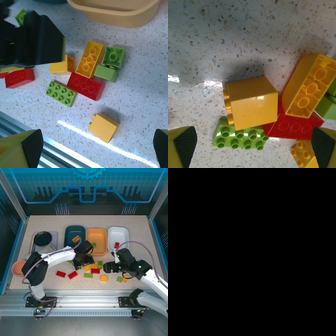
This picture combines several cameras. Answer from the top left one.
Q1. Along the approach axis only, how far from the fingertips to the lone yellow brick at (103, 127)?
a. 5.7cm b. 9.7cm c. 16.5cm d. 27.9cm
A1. b.

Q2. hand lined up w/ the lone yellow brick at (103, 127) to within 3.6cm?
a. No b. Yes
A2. a.

